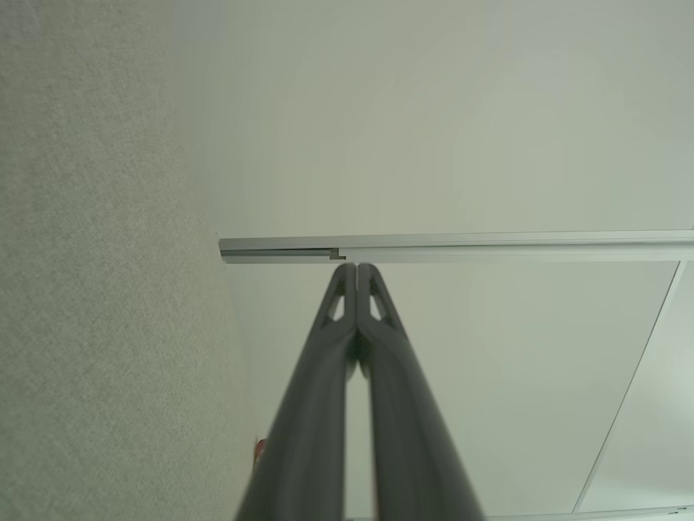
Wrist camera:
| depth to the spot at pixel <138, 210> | 263 millimeters |
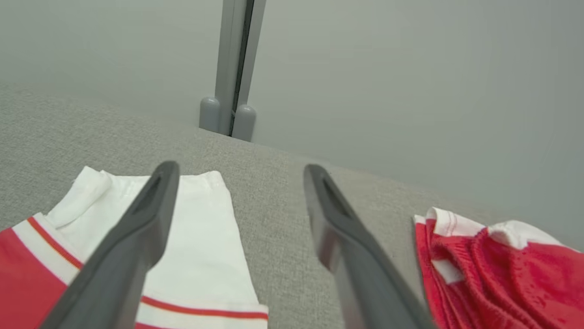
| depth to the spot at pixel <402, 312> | 65 millimeters |
